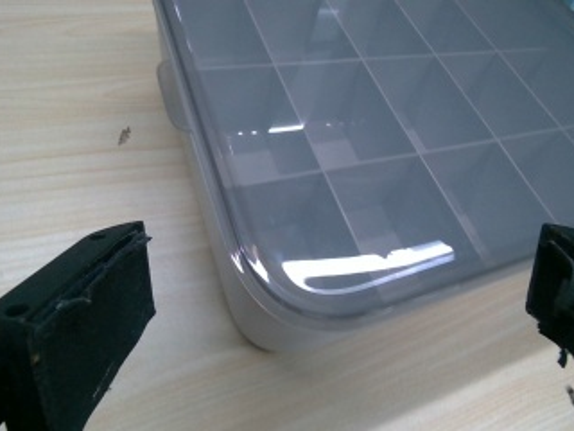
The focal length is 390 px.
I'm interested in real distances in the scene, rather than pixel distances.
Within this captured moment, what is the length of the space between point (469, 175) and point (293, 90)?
11.0cm

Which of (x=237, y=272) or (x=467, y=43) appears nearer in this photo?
(x=237, y=272)

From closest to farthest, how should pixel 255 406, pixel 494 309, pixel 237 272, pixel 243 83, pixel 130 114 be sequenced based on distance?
pixel 237 272, pixel 255 406, pixel 243 83, pixel 494 309, pixel 130 114

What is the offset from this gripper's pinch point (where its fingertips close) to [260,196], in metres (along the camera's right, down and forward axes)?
(-0.026, -0.016, 0.065)

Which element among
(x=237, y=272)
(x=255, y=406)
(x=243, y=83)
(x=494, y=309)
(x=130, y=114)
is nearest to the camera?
(x=237, y=272)

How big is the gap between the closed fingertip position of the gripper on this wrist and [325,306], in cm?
4.4

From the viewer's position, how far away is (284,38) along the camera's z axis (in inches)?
9.60

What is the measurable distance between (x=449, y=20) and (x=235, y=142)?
8.43 inches

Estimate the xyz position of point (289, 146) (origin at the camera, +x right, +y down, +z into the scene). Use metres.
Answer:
(0.002, -0.035, 0.199)

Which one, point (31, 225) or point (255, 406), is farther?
point (31, 225)

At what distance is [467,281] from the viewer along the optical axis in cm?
16.6

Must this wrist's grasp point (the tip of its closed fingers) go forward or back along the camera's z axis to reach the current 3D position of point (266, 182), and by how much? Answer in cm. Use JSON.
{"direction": "forward", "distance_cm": 7.1}

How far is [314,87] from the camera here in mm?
227

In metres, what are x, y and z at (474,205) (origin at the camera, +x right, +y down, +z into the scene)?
(0.099, -0.005, 0.202)

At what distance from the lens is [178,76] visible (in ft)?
0.595

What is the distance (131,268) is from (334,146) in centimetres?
14.4

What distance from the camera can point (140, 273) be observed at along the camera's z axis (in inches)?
3.43

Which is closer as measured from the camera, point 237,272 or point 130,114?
point 237,272

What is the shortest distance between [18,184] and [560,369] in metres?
0.340

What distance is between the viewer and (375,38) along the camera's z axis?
26.4 centimetres

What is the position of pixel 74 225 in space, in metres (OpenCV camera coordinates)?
(-0.118, 0.005, 0.221)

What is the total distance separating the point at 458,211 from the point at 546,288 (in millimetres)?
119

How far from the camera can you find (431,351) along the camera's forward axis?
22.1 cm

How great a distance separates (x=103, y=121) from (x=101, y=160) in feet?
0.108

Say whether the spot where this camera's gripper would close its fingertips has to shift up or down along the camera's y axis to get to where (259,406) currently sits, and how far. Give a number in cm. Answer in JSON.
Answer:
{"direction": "down", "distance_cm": 8.6}

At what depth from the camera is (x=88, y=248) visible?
7.7 cm

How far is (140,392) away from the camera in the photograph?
0.608 ft
